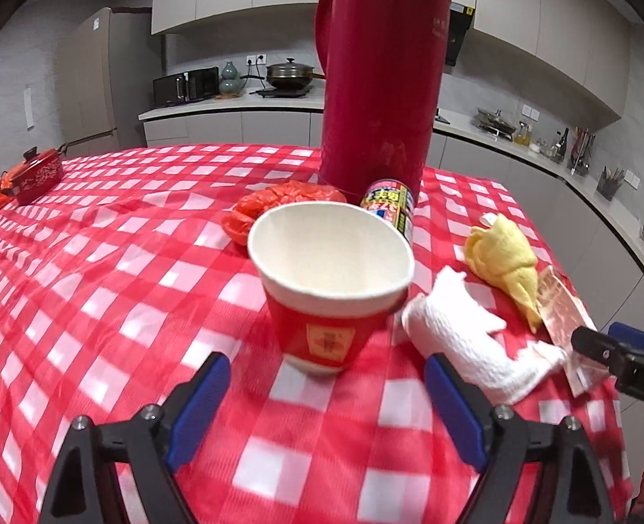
1. Tell me the distance from the viewpoint to the tipped can at (388, 209). Tell me briefly.
About 203 millimetres from the camera.
2. Quick one: how much further out is the tall red thermos at (377, 83) than the crumpled white tissue at (472, 339)? Answer in a sentence.
The tall red thermos at (377, 83) is farther by 92 millimetres.
3. What is the distance between the camera and the red checked tablecloth at (108, 267)? Tell me briefly.
Looks like 205 millimetres.
4. So is the spot at (304, 407) further from the camera than 300 millimetres, would you say?
no
5. Need the closer of the spot at (455, 411) and the spot at (124, 256) to the camera. Tell me briefly.
Should be the spot at (455, 411).
6. distance camera the spot at (363, 85)
Tell me briefly.
223 millimetres from the camera.
7. Estimate the camera's range to the spot at (170, 405). Tell me briefly.
Looks like 70 millimetres.
